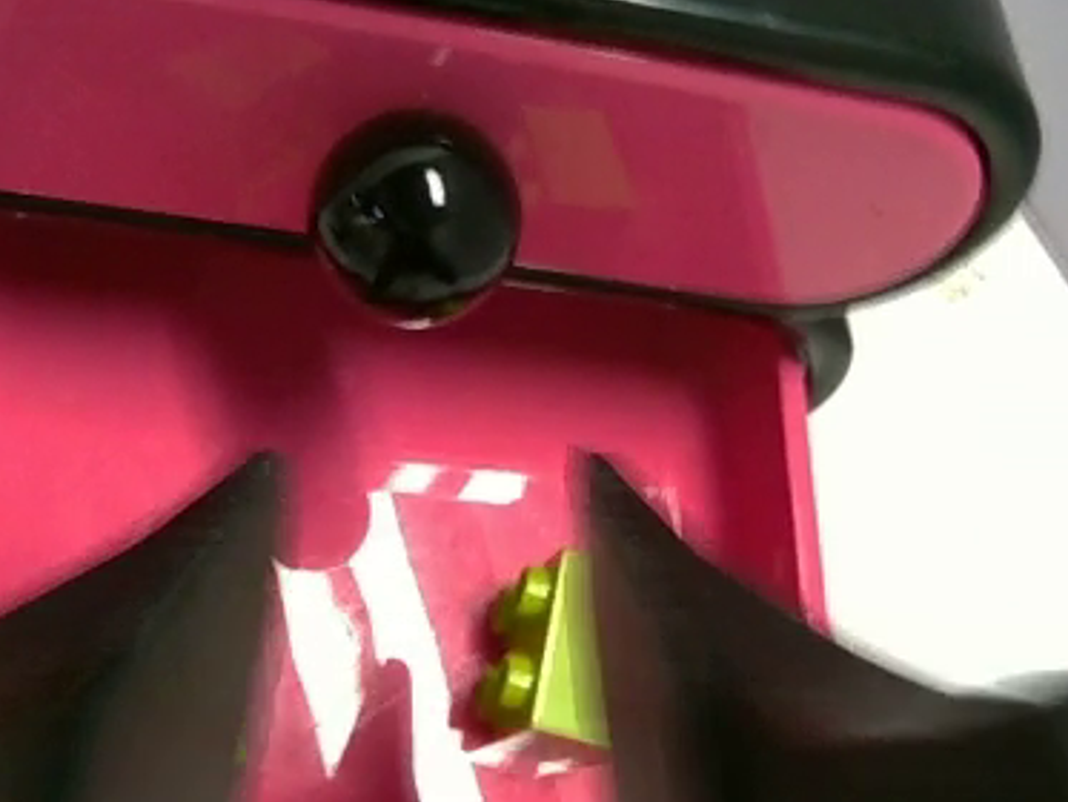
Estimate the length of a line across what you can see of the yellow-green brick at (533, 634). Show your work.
Physical span ≈ 3.0 cm
Edges: (527, 572), (545, 735)
Apparent span = √((545 - 527)² + (735 - 572)²) = 164 px
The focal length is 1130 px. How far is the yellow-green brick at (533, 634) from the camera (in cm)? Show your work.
Distance = focal length × physical span / apparent span = 1130 × 3.0 / 164 = 20.7 cm
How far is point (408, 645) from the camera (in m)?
0.212
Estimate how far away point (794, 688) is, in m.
0.074
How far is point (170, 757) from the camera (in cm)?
9.4
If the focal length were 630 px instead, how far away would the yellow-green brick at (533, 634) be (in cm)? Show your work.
Distance = focal length × physical span / apparent span = 630 × 3.0 / 164 = 11.5 cm
